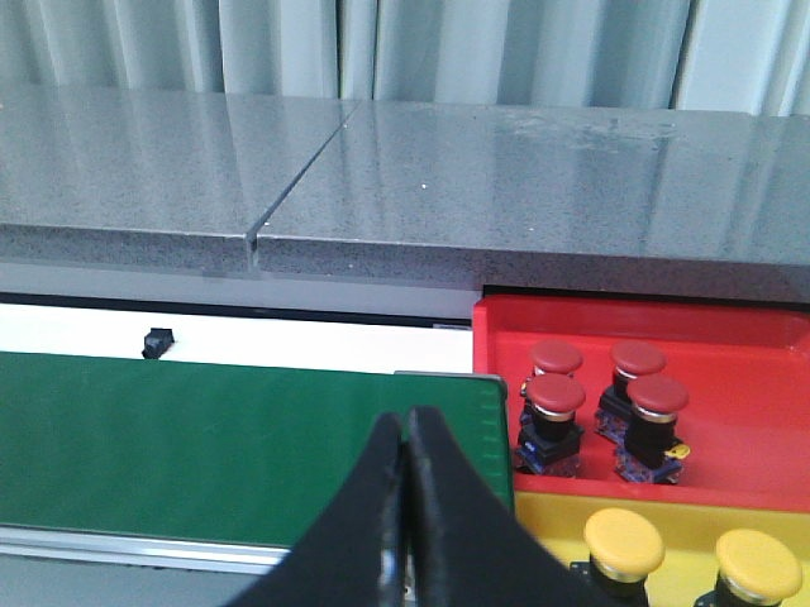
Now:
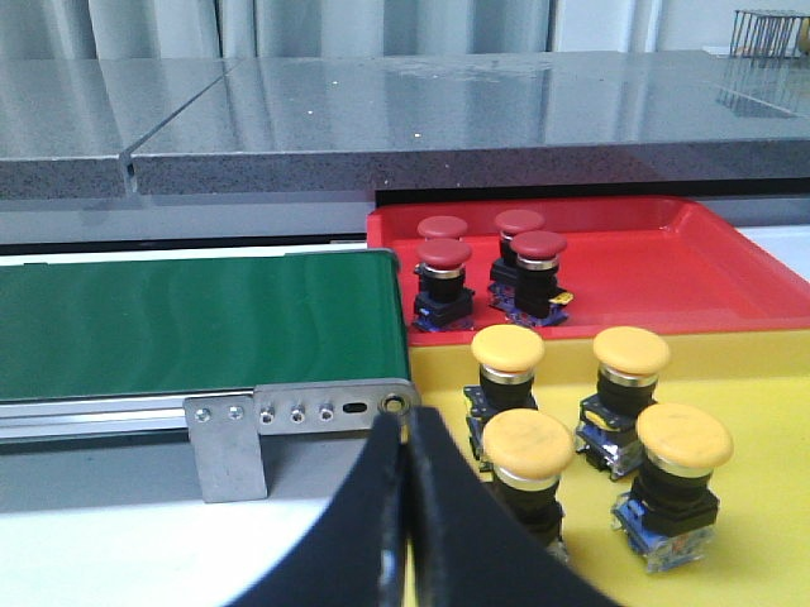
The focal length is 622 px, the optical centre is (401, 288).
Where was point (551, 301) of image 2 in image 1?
[665, 454]
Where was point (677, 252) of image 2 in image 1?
[803, 381]
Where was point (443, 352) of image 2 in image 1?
[548, 500]
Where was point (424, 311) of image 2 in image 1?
[529, 446]
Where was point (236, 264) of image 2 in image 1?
[349, 381]
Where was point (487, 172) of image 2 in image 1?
[602, 277]
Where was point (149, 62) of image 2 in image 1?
[272, 101]
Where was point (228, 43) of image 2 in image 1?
[347, 78]
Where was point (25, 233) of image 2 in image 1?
[154, 292]
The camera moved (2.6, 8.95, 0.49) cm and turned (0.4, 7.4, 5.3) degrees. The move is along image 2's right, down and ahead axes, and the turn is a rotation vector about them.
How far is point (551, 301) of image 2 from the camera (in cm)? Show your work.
In image 1: (665, 454)
Lens distortion: small
Corrected for the turn = (665, 454) rotated by (-0.4, -7.4, -5.3) degrees = (589, 431)
Disparity in y = 431 − 301 = 130 px
Pixels from centre = 431 − 288 = 143 px
Depth = (focal length × move down − pixels from centre × move ahead) / disparity = (622 × 8.95 − 143 × 0.49) / 130 = (5566.9 − 70.07) / 130 = 5496.83 / 130 = 42.3 cm
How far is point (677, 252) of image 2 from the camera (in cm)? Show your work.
In image 1: (803, 381)
Lens distortion: small
Corrected for the turn = (803, 381) rotated by (-0.4, -7.4, -5.3) degrees = (704, 347)
Disparity in y = 347 − 252 = 95 px
Pixels from centre = 347 − 288 = 59 px
Depth = (focal length × move down − pixels from centre × move ahead) / disparity = (622 × 8.95 − 59 × 0.49) / 95 = (5566.9 − 28.91) / 95 = 5537.99 / 95 = 58.3 cm
